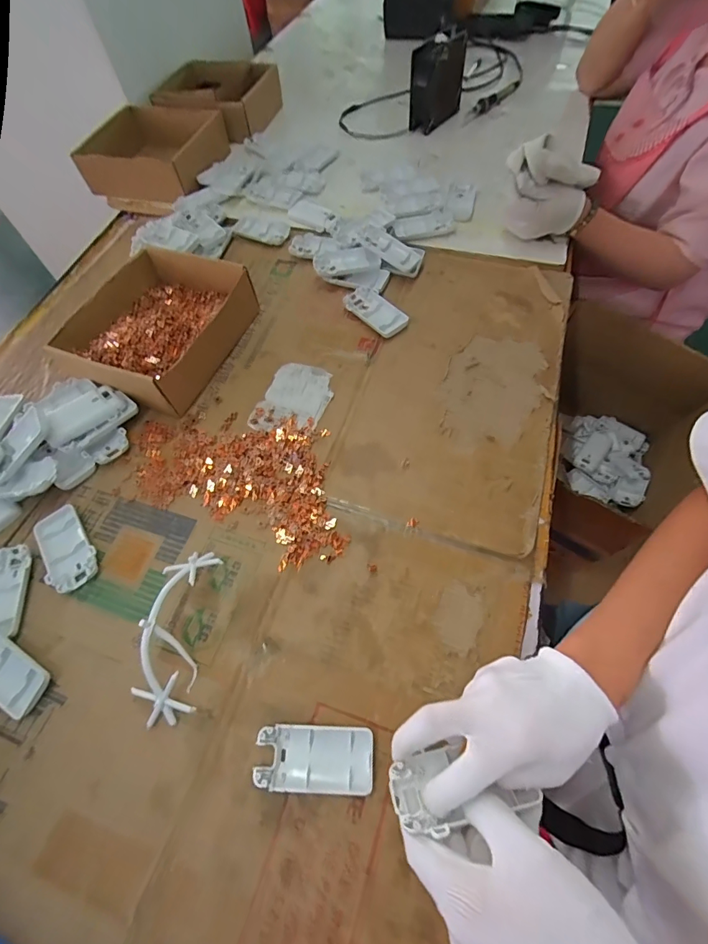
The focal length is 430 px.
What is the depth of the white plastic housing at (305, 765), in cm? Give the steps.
Opposite edges: (252, 768), (373, 774)
True span ≈ 10.0 cm
Apparent span = √((373 − 252)² + (774 − 768)²) = 121 px
Distance from the camera = focal length × true span / apparent span = 430 × 10.0 / 121 = 35.5 cm
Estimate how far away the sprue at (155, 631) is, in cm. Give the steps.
Opposite edges: (183, 562), (151, 728)
True span ≈ 15.6 cm
Apparent span = √((183 − 151)² + (728 − 562)²) = 169 px
Distance from the camera = focal length × true span / apparent span = 430 × 15.6 / 169 = 39.7 cm
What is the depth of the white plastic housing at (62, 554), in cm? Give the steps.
Opposite edges: (45, 517), (81, 587)
True span ≈ 8.4 cm
Apparent span = √((81 − 45)² + (587 − 517)²) = 79 px
Distance from the camera = focal length × true span / apparent span = 430 × 8.4 / 79 = 45.7 cm
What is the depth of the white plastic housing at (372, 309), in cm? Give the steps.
Opposite edges: (350, 292), (401, 332)
True span ≈ 9.0 cm
Apparent span = √((401 − 350)² + (332 − 292)²) = 65 px
Distance from the camera = focal length × true span / apparent span = 430 × 9.0 / 65 = 59.5 cm
